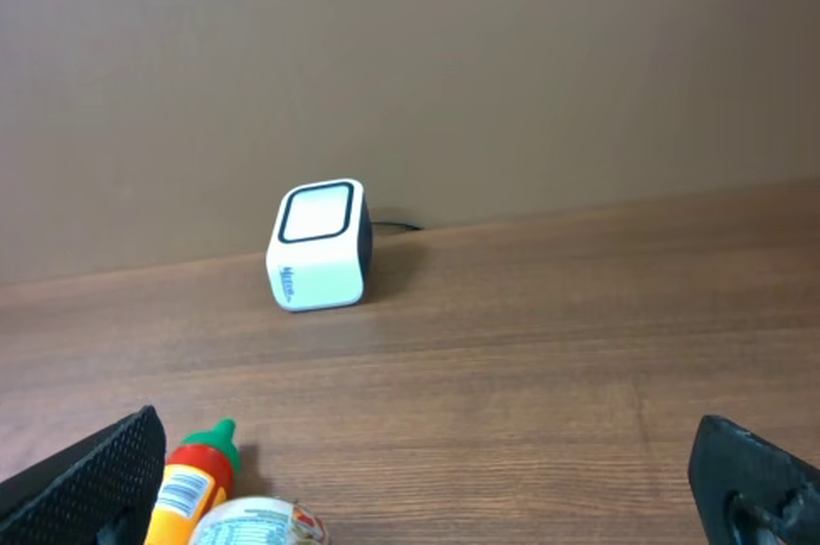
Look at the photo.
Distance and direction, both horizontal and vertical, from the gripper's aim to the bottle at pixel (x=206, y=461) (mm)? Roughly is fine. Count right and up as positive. (-129, -175)
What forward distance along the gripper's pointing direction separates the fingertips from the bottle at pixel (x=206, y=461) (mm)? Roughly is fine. 159
